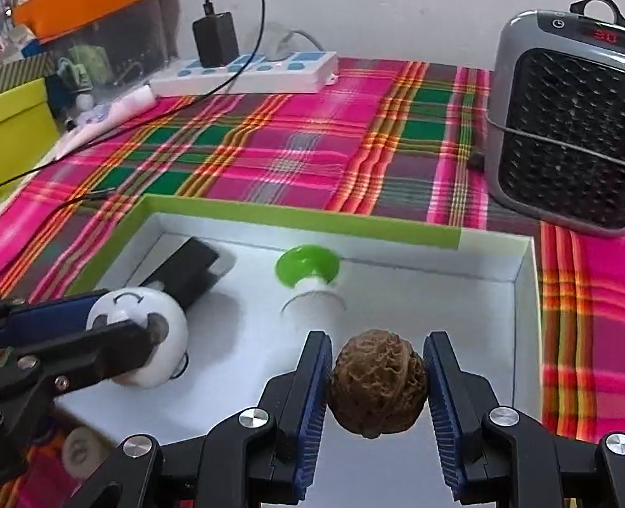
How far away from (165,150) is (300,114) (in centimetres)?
13.9

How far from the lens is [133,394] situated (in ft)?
0.608

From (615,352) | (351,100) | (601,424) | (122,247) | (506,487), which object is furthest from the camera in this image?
(351,100)

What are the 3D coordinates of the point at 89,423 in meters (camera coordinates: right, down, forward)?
(-0.126, 0.091, 0.175)

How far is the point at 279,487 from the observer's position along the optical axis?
69 mm

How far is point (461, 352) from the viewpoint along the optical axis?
174 millimetres

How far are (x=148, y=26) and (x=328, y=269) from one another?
1.936 feet

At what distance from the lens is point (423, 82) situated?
394 mm

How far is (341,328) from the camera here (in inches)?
7.65

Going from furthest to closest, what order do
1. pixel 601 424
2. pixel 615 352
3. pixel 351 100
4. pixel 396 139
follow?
pixel 351 100
pixel 396 139
pixel 615 352
pixel 601 424

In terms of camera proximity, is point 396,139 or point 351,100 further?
point 351,100

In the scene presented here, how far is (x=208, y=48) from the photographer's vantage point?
428 mm

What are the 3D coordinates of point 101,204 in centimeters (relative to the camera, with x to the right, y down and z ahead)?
(-19.3, -4.3, 31.5)

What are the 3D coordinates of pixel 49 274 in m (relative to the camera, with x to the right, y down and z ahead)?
(-0.216, 0.018, 0.265)

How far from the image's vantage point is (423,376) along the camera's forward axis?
0.336ft

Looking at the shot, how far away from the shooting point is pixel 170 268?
213 mm

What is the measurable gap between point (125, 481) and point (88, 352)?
67 millimetres

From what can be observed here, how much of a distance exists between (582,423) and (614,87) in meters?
0.168

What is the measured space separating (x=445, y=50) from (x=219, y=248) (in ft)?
1.409

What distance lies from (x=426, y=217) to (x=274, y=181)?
0.117 m

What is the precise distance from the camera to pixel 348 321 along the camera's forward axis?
7.80 inches

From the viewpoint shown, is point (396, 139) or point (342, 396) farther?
point (396, 139)
